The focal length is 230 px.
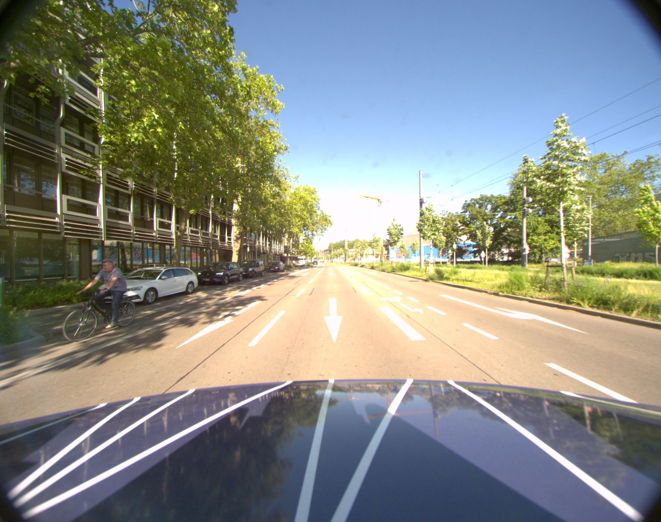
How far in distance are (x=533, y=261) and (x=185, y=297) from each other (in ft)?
187

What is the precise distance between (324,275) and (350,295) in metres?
13.7

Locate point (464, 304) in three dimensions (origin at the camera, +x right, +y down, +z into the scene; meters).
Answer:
(4.55, 1.39, 7.95)

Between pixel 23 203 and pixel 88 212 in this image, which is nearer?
pixel 23 203

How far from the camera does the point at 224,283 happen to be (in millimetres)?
15954

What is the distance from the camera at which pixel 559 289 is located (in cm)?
803

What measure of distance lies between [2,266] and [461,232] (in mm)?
66822

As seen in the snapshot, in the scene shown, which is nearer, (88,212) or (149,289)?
(149,289)

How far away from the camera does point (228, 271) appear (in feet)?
54.8

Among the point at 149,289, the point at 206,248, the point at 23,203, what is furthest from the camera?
the point at 206,248

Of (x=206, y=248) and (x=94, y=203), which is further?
(x=206, y=248)

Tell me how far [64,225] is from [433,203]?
24.1 m

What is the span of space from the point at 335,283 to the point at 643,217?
3317 centimetres

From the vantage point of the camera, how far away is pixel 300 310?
7.82m

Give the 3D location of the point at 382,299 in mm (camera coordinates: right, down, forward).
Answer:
(2044, 1448, 9423)

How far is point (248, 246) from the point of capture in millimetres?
38627

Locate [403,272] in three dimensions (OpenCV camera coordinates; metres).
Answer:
(6.72, 0.87, 21.71)

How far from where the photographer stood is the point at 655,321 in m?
4.90

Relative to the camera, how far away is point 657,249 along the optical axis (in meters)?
28.1

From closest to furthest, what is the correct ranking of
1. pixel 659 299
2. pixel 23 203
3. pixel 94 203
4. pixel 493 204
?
pixel 659 299 < pixel 23 203 < pixel 94 203 < pixel 493 204

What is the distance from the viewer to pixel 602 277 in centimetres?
1420

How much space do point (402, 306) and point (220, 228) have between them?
123 feet

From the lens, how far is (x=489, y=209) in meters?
52.8
